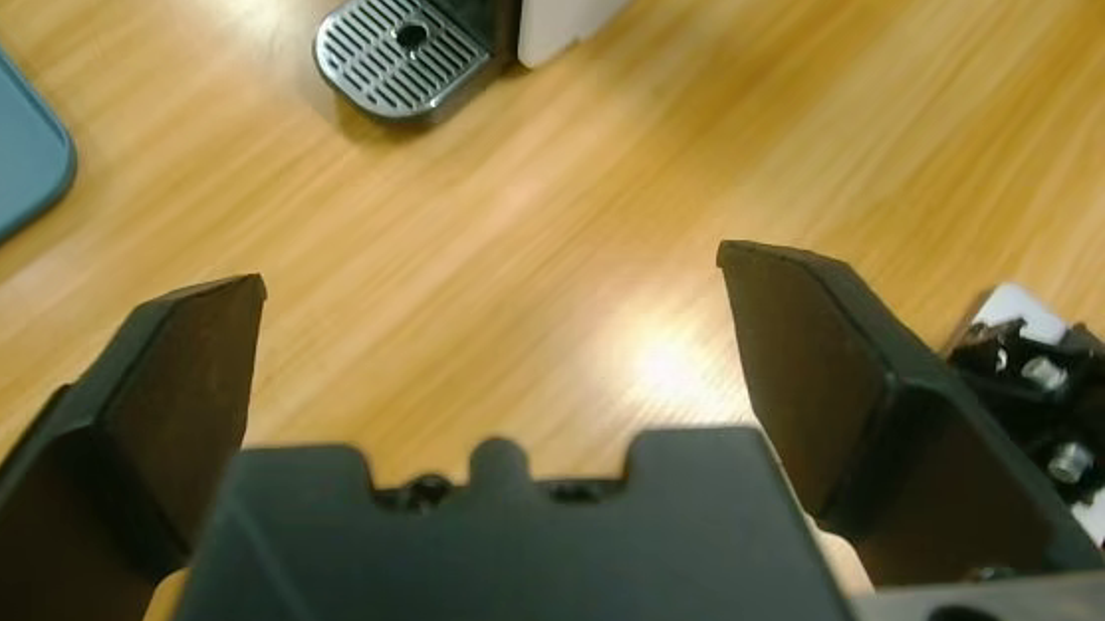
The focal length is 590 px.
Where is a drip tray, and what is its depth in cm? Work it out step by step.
Pixel: (393, 54)
Edges: (340, 10), (453, 103)
Apparent span = √((453 − 340)² + (103 − 10)²) = 146 px
Physical span ≈ 8.5 cm
Depth = focal length × physical span ÷ apparent span = 590 × 8.5 ÷ 146 = 34.3 cm
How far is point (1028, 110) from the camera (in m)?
0.359
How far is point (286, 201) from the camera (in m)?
0.324
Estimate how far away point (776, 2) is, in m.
0.376
